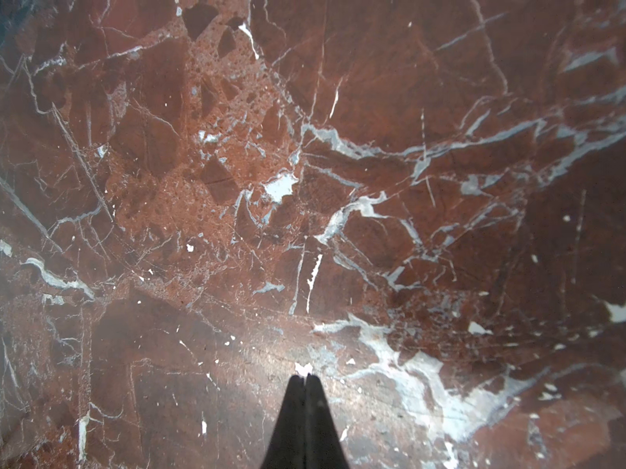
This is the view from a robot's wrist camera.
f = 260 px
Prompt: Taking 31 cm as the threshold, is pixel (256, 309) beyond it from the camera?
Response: no

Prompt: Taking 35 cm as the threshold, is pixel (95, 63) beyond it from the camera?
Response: no

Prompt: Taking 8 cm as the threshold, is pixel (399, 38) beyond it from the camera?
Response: yes

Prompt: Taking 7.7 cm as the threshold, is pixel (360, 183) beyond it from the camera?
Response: yes

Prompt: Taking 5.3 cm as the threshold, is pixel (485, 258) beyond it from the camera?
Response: yes

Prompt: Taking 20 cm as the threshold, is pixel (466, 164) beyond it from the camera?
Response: no

